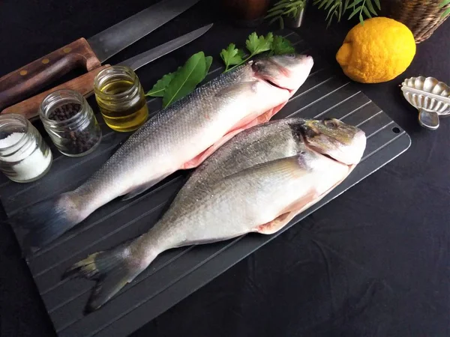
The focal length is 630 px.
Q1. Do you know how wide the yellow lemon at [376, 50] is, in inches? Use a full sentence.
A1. The yellow lemon at [376, 50] has a width of 2.5 in.

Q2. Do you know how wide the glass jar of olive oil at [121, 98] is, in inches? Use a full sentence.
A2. The glass jar of olive oil at [121, 98] has a width of 1.8 in.

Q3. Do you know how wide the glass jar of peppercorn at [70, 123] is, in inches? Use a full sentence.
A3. The glass jar of peppercorn at [70, 123] has a width of 1.8 in.

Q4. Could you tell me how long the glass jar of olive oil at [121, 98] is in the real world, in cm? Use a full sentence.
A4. In the real world, the longest dimension of the glass jar of olive oil at [121, 98] is about 6.6 cm.

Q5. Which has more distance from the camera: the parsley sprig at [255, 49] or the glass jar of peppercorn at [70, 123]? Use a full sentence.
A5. Of the glass jar of peppercorn at [70, 123] and the parsley sprig at [255, 49], the more remote from the camera is the parsley sprig.

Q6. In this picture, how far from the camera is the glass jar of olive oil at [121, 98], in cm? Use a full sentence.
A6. The camera sees the glass jar of olive oil at [121, 98] at a depth of 59.0 cm.

